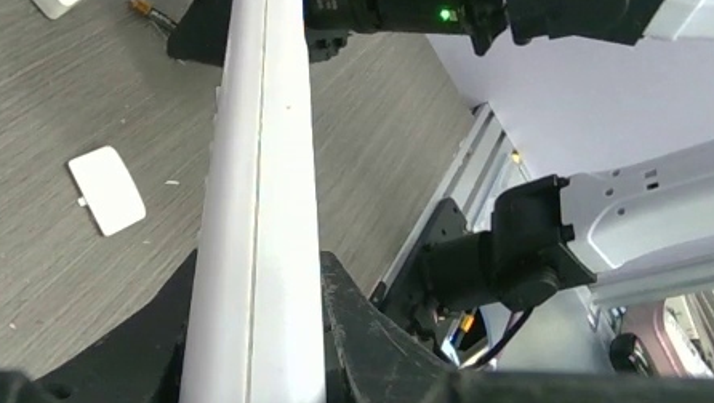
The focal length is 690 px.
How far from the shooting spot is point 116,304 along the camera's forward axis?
383mm

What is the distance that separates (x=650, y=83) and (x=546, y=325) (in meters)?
0.289

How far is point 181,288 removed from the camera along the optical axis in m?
0.112

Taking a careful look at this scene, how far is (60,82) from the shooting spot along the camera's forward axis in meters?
0.395

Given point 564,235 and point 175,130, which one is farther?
point 564,235

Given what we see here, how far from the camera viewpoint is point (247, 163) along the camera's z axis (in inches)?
4.09

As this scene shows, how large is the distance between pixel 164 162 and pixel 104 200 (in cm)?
5.9

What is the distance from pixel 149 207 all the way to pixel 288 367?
366mm

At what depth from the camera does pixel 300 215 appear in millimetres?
98

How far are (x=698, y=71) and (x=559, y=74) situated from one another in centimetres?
13.9

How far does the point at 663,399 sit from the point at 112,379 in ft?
0.195

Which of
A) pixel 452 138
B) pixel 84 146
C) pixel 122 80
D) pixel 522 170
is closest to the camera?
pixel 84 146

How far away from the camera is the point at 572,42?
2.630 feet

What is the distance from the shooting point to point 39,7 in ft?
1.294

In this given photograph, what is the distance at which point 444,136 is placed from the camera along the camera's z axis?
0.768 meters

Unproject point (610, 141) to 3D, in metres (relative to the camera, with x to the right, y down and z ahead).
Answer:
(0.292, -0.071, 0.845)

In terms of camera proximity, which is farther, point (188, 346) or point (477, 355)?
point (477, 355)

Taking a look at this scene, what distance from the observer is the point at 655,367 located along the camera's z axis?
0.942 metres

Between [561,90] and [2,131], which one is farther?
[561,90]

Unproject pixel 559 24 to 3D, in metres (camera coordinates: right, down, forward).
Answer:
(0.098, -0.087, 0.349)

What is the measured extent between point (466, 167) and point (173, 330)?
707mm

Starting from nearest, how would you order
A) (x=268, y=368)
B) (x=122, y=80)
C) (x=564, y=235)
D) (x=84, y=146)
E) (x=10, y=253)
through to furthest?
(x=268, y=368), (x=10, y=253), (x=84, y=146), (x=122, y=80), (x=564, y=235)

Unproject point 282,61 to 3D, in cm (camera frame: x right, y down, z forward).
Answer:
(-1.4, -2.6, 12.8)
